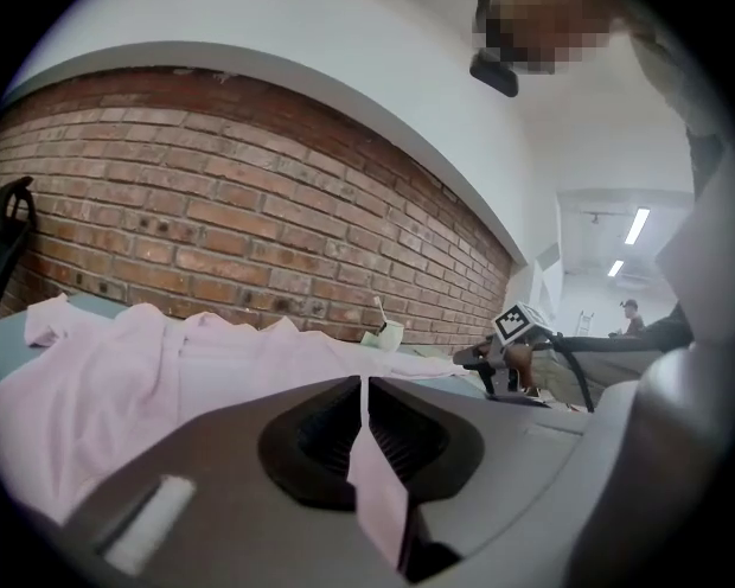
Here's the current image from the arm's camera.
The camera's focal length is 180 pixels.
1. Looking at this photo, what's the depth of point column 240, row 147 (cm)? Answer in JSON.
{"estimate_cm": 31.0}
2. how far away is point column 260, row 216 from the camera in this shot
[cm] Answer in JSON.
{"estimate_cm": 37.7}
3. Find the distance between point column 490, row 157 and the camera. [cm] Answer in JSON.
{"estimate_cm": 62.3}
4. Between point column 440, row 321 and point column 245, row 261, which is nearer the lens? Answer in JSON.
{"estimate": "point column 245, row 261"}
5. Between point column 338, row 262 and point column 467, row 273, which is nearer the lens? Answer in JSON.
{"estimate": "point column 338, row 262"}
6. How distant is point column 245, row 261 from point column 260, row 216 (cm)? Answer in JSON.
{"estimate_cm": 11.7}
